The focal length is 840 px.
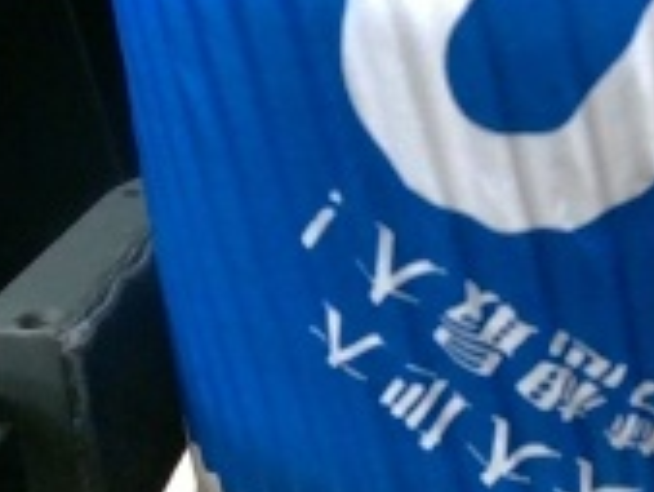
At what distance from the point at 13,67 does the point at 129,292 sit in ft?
3.718

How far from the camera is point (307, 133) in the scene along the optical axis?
51mm

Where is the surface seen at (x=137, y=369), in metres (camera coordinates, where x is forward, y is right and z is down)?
(0.079, -0.016, 0.011)

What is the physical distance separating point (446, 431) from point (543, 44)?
0.027 metres

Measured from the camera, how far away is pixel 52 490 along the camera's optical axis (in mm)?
75

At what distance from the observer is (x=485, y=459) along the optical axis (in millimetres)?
57

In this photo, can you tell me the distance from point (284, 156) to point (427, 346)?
15mm

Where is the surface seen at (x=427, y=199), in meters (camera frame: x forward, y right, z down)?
(0.050, 0.006, -0.003)

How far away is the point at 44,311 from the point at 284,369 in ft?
0.077

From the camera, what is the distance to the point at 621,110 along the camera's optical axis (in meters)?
0.046

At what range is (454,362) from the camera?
0.177ft

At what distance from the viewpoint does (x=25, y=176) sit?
1170mm

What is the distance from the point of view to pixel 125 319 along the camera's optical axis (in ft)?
0.251

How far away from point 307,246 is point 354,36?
0.046 ft

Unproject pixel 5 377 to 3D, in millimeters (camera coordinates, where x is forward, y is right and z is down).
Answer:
(71, -24, 10)

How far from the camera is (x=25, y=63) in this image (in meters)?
1.135

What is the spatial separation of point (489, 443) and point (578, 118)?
2.3 cm

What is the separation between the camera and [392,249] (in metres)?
0.052
